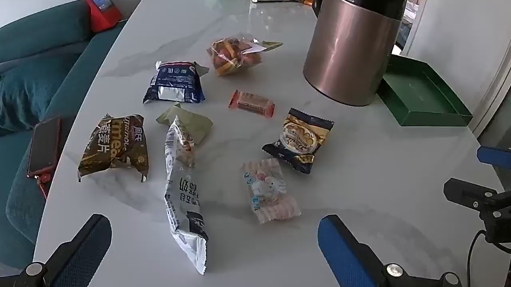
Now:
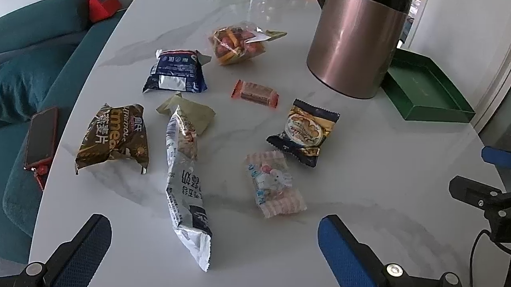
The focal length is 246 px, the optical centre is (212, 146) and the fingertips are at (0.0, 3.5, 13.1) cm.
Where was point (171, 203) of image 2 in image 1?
[169, 209]
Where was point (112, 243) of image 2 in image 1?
[112, 243]
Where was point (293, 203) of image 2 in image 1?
[287, 209]
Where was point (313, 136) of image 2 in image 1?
[307, 144]
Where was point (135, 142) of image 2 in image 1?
[135, 151]
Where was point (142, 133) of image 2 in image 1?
[142, 142]
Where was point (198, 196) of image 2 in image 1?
[195, 202]
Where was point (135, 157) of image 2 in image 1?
[135, 165]
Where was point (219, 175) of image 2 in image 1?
[216, 182]
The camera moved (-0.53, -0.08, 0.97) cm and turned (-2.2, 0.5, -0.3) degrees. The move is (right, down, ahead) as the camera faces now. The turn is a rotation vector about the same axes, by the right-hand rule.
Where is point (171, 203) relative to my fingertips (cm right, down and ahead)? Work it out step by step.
Match in image 1: (169, 209)
Lens distortion: small
Corrected for the turn = (169, 209) rotated by (2.2, -0.5, 0.3) degrees = (167, 199)
Shift in x = 167 − 171 = -4 px, too small to triangulate
Estimated depth ≈ 18.6 cm
Right of the camera ≈ -3.2 cm
Down from the camera ≈ 4.5 cm
From the fingertips = (right, down, depth) − fingertips = (-3.2, 4.5, 18.6) − (0.0, 3.5, 13.1) = (-3.2, 1.0, 5.5) cm
Between the fingers? no
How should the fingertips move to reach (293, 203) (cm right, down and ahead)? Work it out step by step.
Match in image 1: (287, 209)
Lens distortion: small
Corrected for the turn = (287, 209) rotated by (2.2, -0.5, 0.3) degrees = (284, 199)
Shift in x = 284 − 293 = -9 px, too small to triangulate
Estimated depth ≈ 21.5 cm
Right of the camera ≈ 7.5 cm
Down from the camera ≈ 5.3 cm
From the fingertips = (right, down, depth) − fingertips = (7.5, 5.3, 21.5) − (0.0, 3.5, 13.1) = (7.5, 1.8, 8.4) cm
Between the fingers? no
